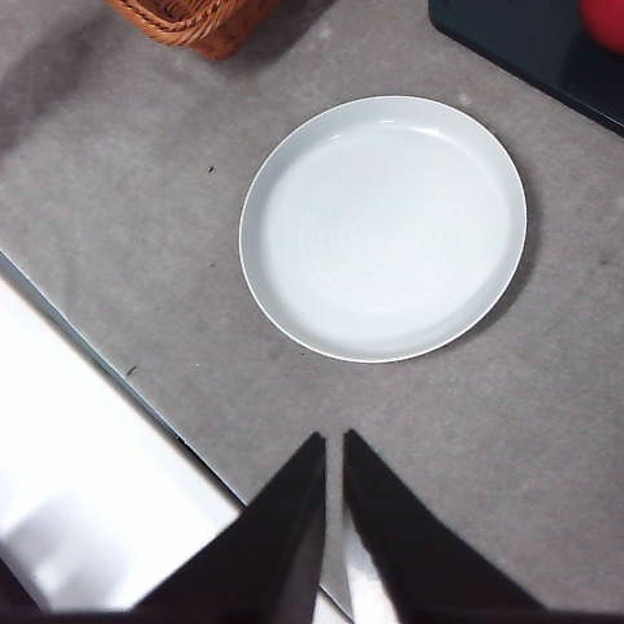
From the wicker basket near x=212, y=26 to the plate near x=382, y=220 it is 176 millimeters.
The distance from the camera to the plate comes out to 395 millimeters.
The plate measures 187 millimeters across.
